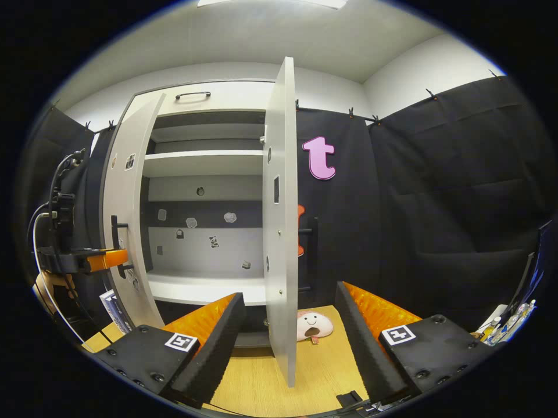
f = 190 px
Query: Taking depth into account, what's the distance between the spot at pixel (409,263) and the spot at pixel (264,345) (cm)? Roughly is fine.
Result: Roughly 45cm
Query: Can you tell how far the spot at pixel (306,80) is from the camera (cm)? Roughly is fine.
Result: Roughly 79cm
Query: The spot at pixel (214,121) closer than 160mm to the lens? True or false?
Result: False
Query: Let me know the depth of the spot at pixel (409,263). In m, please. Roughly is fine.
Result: Roughly 0.42m
